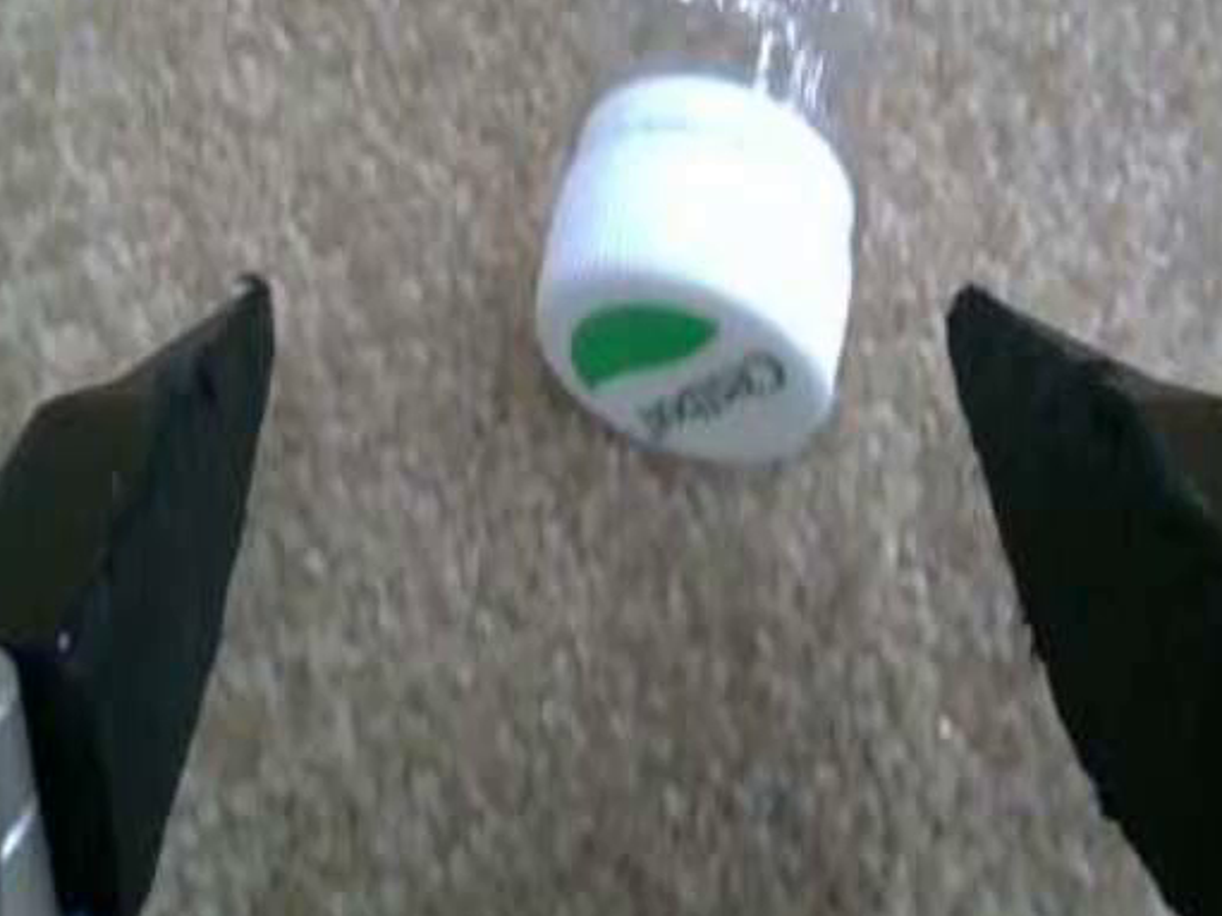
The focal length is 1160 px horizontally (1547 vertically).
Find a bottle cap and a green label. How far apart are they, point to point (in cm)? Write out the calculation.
Bottle cap: pixel (694, 283), depth ≈ 10.9 cm
Green label: pixel (630, 336), depth ≈ 11.7 cm
Gap across the image ≈ 0.6 cm
Depth gap = 11.7 - 10.9 = 0.8 cm
Distance = sqrt(gap across the image^2 + depth gap^2) = sqrt(0.6^2 + 0.8^2) = 1.0 cm
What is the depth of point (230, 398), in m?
0.12
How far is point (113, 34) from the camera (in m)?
0.15
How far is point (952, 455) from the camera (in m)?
0.14
